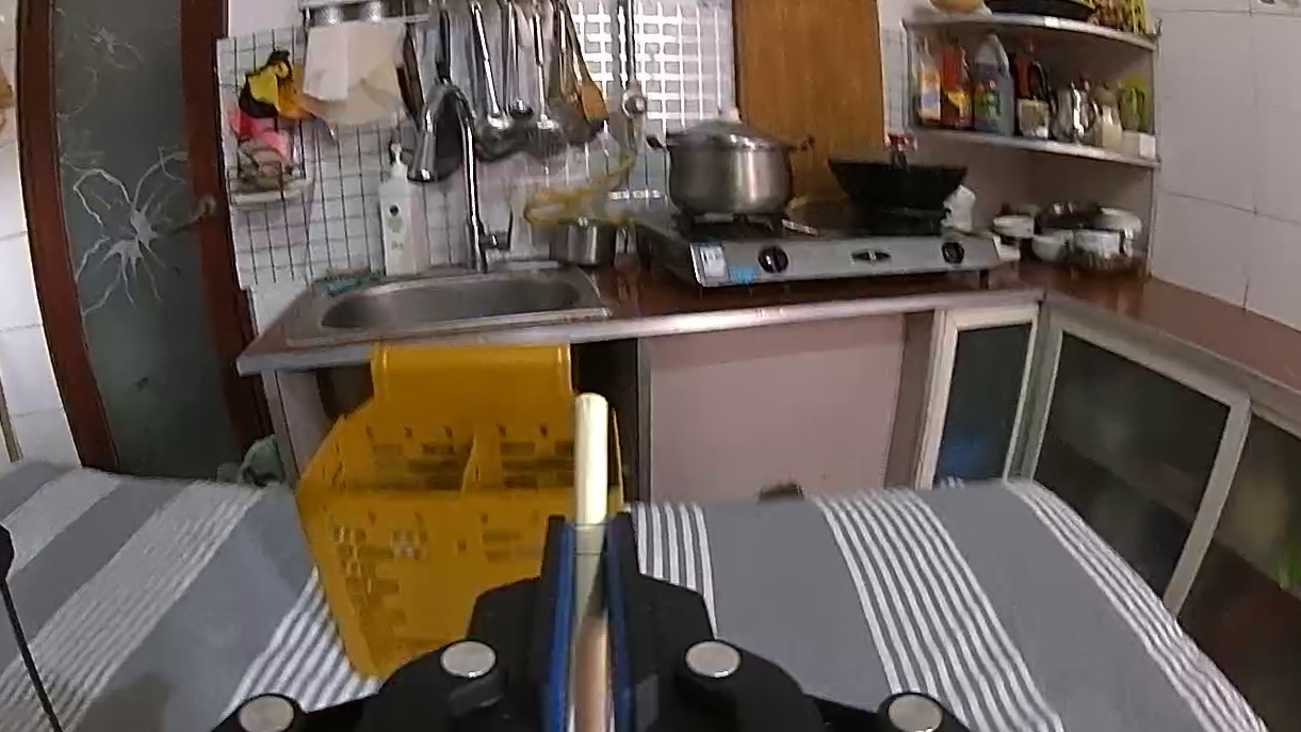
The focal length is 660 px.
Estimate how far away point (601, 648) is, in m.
0.111
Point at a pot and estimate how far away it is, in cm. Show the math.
Location: (728, 168)
Edge pixels: (670, 164), (790, 164)
Apparent span = 790 - 670 = 120 px
Physical span ~ 22.6 cm
Depth = focal length * physical span / apparent span = 660 * 22.6 / 120 = 124.3 cm
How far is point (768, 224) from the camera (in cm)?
122.0
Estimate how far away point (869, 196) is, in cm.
125.6
